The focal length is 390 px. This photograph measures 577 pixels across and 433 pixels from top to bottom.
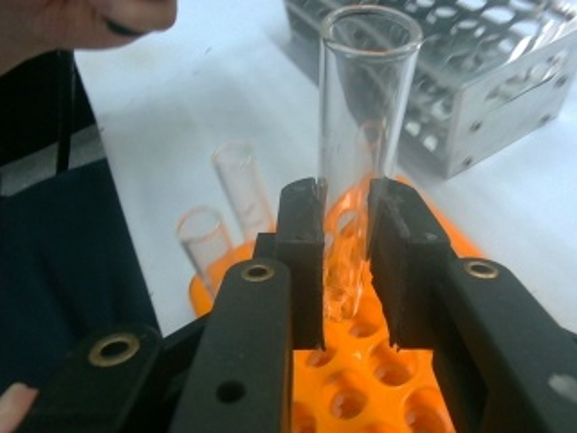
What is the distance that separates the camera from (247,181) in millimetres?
143

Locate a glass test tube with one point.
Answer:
(366, 109)

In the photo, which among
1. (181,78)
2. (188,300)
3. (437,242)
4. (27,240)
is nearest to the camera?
(437,242)

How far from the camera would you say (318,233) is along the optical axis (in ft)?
0.263

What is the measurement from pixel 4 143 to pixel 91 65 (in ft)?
3.623

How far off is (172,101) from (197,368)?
0.360m

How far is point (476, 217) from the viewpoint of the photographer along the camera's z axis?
0.236 metres

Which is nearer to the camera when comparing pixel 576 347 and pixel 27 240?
pixel 576 347

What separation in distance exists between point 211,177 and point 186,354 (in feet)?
0.800

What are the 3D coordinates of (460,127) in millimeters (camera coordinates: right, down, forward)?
(102, -53, 225)

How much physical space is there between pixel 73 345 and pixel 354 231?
316 mm

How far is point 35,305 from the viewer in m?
0.329

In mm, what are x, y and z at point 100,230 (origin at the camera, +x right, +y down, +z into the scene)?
(-172, 12, 372)

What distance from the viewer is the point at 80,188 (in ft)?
1.300

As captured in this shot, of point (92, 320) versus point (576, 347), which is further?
point (92, 320)

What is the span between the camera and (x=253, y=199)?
14.9cm

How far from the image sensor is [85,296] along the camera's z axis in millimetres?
343

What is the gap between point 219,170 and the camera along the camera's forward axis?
5.56 inches
